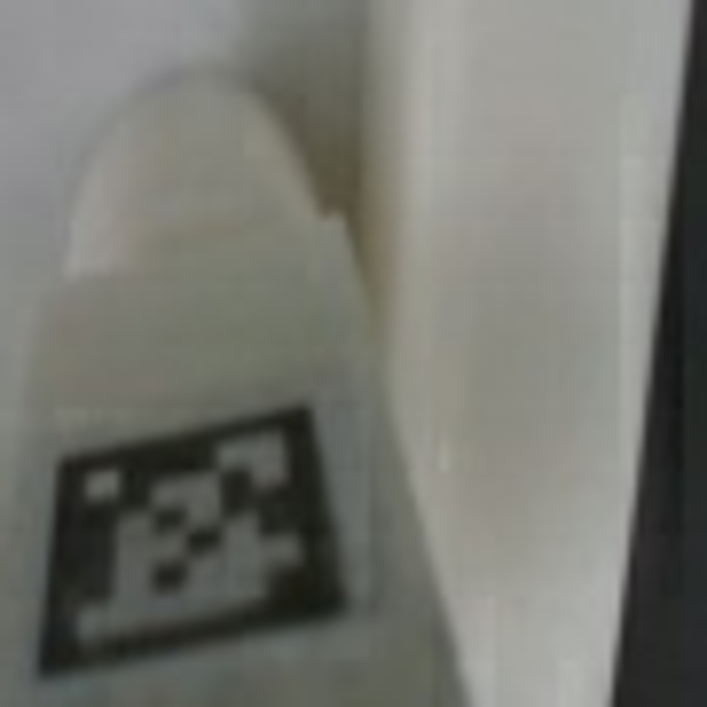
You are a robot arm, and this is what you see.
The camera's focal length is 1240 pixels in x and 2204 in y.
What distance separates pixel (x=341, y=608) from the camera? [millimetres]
~79 millimetres
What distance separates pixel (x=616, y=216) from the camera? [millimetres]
~131 millimetres
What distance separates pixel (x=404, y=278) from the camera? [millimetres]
~130 millimetres
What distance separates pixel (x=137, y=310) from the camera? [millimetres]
~109 millimetres
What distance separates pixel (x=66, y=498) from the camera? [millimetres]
~90 millimetres
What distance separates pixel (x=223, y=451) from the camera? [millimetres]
~92 millimetres
